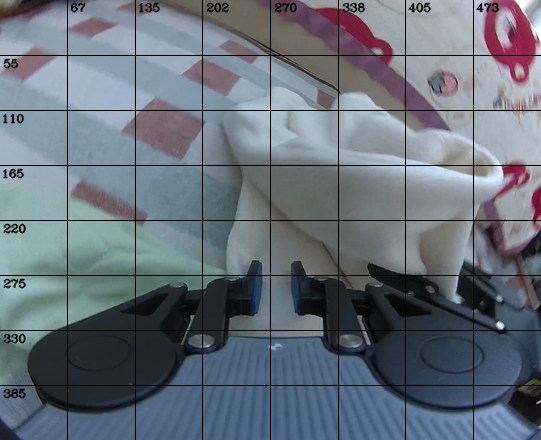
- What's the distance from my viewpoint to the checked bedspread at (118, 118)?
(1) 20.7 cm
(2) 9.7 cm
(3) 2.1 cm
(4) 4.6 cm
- 1
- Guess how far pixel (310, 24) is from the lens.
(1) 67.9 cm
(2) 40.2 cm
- 2
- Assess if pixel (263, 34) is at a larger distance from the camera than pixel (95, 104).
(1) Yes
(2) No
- 1
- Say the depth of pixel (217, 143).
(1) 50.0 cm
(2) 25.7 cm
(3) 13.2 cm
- 2
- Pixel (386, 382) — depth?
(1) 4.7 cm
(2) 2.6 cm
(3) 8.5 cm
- 1
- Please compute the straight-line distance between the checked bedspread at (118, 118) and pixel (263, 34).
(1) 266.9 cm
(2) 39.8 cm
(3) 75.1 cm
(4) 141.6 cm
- 2
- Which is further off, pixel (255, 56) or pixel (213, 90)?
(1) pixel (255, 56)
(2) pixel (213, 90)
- 1
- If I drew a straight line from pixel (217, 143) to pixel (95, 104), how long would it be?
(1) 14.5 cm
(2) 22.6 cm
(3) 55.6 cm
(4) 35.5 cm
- 1
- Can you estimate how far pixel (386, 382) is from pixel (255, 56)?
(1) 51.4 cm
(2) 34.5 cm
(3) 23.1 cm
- 1
